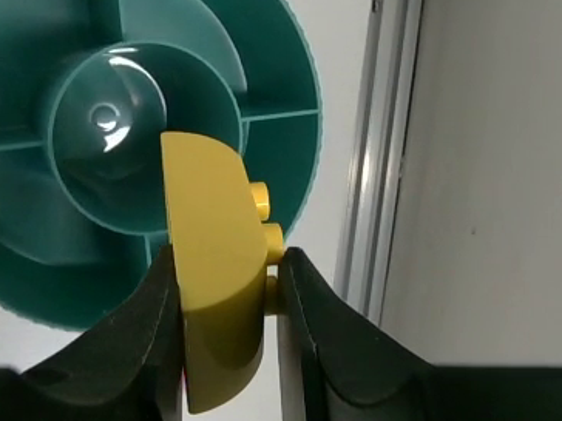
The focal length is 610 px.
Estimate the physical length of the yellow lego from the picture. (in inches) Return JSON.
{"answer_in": 2}
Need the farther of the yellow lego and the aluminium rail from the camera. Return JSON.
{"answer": "aluminium rail"}
